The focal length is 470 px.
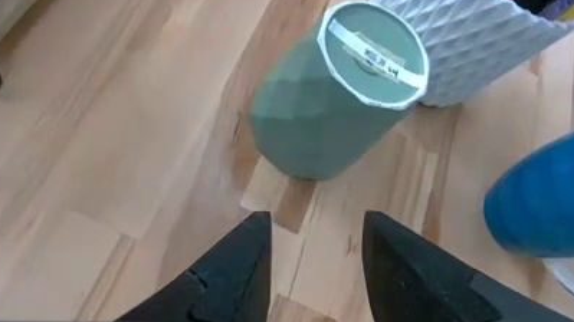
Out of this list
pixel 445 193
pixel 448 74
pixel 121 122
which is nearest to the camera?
pixel 121 122

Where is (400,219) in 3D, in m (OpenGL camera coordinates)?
(0.083, -0.043, -0.344)

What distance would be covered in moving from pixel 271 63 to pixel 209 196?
0.12 m

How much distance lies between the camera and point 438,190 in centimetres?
36.7

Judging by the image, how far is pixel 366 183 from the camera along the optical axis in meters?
0.34

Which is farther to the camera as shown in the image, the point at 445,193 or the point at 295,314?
the point at 445,193

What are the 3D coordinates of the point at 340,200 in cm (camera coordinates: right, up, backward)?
(3.8, -2.8, -33.1)

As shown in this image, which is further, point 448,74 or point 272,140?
point 448,74

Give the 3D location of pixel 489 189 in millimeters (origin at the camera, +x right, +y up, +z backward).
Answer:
(165, -23, -381)

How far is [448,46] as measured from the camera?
321 mm

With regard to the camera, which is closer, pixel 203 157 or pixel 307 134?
pixel 307 134

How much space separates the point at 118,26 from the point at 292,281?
0.675 ft

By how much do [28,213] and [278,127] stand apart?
5.97 inches

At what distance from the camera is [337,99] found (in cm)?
24.7

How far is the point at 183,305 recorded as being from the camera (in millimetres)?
64

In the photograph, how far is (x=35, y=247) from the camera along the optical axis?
25.1cm

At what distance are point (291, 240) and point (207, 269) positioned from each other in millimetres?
236

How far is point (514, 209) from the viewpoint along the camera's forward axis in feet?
1.11

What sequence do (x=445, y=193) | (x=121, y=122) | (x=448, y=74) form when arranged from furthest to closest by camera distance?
(x=445, y=193)
(x=448, y=74)
(x=121, y=122)

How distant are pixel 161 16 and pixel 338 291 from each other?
0.741 ft

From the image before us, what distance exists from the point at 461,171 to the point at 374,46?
16.3cm

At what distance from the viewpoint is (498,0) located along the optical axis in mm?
277

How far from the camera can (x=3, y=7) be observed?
247mm
